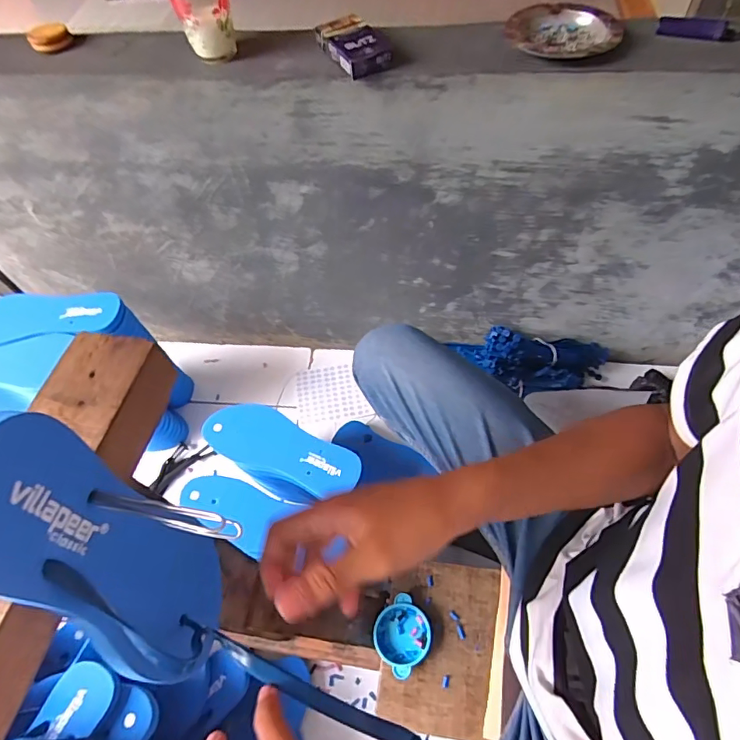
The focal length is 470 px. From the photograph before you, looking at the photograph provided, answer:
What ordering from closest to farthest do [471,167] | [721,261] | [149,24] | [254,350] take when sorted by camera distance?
[471,167], [721,261], [254,350], [149,24]

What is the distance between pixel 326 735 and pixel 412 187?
2.456 feet

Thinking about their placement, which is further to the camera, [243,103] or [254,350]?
[254,350]

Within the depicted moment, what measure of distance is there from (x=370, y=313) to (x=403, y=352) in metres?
0.295

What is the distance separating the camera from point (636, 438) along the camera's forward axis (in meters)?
0.374

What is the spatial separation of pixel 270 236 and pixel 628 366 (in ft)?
2.198

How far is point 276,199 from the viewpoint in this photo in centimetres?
67.5

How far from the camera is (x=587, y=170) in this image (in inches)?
22.29

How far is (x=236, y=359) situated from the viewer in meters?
0.975

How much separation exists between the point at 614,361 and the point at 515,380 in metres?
0.236

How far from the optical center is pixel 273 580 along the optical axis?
31.0cm

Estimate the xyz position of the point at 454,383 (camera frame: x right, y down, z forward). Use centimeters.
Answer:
(10.0, 1.6, 55.2)

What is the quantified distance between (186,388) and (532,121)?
29.42 inches

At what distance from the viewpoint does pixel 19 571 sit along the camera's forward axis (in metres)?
0.209

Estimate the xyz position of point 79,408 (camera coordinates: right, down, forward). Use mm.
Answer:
(-166, 22, 276)

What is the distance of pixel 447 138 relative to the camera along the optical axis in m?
0.564

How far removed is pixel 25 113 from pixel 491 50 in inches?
22.24

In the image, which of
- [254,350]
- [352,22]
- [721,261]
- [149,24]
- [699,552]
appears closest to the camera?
[699,552]

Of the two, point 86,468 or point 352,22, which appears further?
point 352,22

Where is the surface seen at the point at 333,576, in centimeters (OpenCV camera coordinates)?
(-2.1, 11.9, 26.9)

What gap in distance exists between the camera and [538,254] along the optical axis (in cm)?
68.9

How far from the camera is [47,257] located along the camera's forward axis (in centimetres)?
83.9

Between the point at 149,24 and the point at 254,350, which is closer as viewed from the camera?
the point at 254,350
